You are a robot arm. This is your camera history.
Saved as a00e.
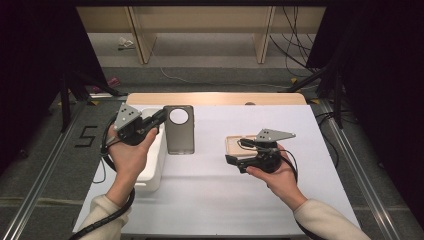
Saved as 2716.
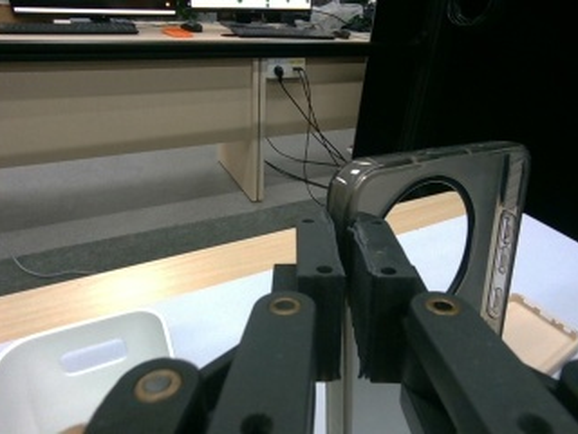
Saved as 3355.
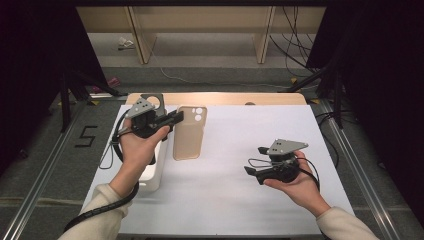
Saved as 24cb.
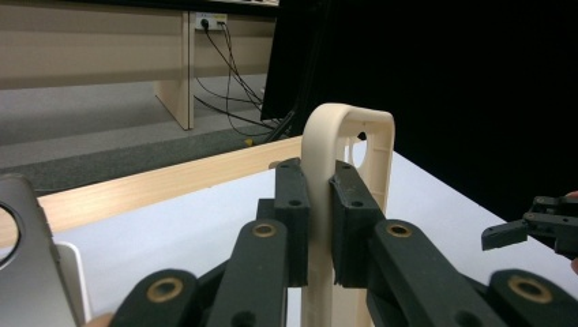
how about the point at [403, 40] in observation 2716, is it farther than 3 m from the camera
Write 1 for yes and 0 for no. 0
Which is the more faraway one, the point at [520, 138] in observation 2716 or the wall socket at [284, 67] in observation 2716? the wall socket at [284, 67] in observation 2716
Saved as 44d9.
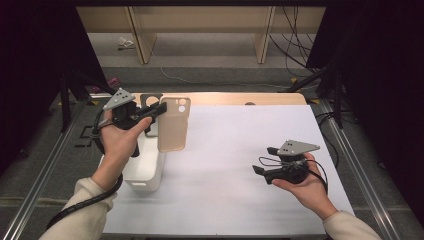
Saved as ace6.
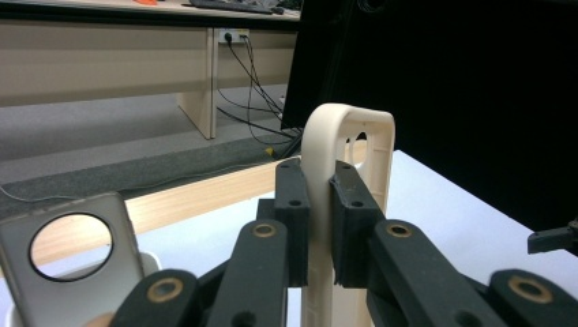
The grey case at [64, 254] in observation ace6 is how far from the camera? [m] 0.37 m
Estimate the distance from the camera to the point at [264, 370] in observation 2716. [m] 0.06 m
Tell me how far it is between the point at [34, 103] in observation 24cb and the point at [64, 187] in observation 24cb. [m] 0.88 m
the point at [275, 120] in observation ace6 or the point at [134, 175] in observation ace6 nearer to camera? the point at [134, 175] in observation ace6
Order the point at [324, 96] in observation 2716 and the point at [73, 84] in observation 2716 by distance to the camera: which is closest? the point at [73, 84] in observation 2716
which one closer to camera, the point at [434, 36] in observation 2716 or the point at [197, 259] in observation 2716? the point at [197, 259] in observation 2716
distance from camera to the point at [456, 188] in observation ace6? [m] 0.59 m
